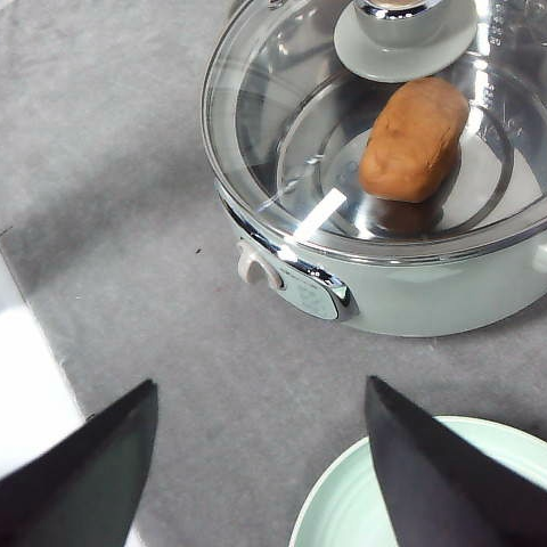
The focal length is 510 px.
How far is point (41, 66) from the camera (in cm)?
59.7
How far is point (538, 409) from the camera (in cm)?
32.7
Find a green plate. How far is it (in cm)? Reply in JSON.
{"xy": [344, 512], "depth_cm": 32.5}
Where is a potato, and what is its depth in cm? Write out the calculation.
Position in the image: (413, 148)
Endpoints: (395, 199), (438, 79)
Size in the image = √((438 − 395)² + (199 − 79)²) = 127 px
Real size ≈ 8.3 cm
Distance = focal length × real size ÷ size in the image = 510 × 8.3 ÷ 127 = 33.3 cm
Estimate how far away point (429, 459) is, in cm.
8.7
